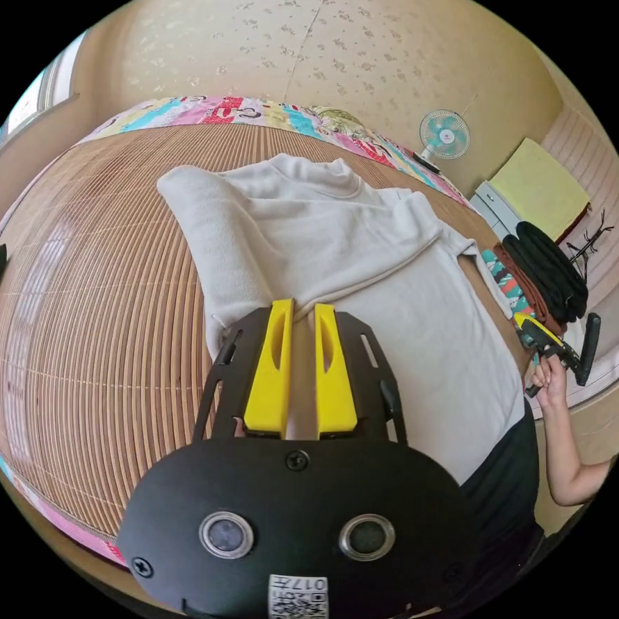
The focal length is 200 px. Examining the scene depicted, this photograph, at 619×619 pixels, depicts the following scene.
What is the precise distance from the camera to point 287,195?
0.26 metres

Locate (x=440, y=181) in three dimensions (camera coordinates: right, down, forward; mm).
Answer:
(890, -860, 975)

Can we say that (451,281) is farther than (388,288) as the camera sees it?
Yes

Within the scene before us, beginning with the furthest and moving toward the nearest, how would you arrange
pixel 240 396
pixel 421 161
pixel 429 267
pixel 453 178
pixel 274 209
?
pixel 453 178 > pixel 421 161 > pixel 429 267 > pixel 274 209 > pixel 240 396

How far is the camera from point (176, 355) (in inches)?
5.56

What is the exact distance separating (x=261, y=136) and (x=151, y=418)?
66.1 centimetres

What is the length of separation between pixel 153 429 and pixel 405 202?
20.89 inches

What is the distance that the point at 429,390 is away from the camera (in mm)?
200

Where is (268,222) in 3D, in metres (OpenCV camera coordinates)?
(-0.050, -0.108, 0.227)

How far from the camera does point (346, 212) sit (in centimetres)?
28.1

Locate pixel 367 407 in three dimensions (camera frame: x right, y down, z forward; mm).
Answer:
(22, 37, 68)

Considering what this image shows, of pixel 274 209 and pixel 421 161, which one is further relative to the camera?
pixel 421 161

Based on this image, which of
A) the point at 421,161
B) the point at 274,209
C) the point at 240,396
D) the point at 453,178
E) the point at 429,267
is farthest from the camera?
the point at 453,178

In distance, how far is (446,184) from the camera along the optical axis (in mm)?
991

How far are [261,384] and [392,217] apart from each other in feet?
1.23

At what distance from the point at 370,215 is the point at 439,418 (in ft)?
1.05

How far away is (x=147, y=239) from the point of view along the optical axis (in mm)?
179

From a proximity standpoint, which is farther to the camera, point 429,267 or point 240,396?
point 429,267

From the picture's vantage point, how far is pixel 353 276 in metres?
0.23

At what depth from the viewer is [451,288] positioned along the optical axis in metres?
0.31

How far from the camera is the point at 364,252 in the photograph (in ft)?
0.84

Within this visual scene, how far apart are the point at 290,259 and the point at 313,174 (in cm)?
19.1

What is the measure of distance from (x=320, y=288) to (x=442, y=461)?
259 mm
